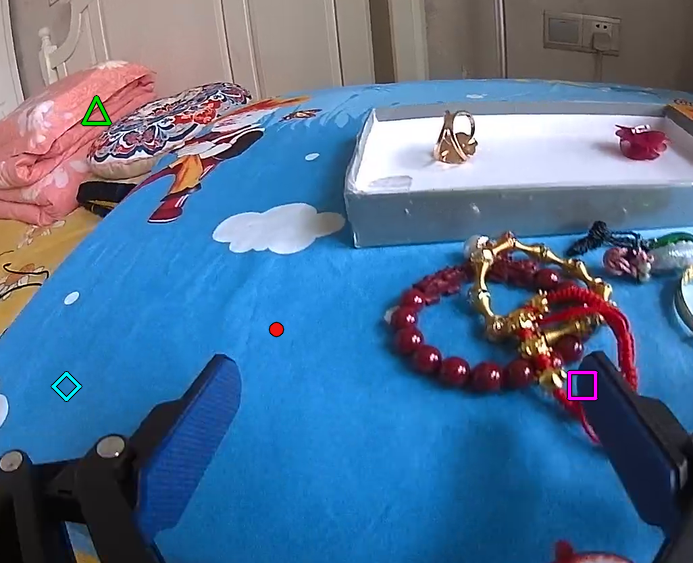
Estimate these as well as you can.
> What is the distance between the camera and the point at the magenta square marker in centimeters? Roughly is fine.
about 10 centimetres
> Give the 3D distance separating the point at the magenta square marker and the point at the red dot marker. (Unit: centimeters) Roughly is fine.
about 13 centimetres
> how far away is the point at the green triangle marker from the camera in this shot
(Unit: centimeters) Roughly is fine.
about 90 centimetres
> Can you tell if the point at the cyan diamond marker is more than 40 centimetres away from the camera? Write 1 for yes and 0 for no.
0
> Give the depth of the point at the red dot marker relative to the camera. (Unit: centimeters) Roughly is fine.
about 19 centimetres
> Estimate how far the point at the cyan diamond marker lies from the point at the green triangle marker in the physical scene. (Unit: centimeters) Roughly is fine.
about 103 centimetres
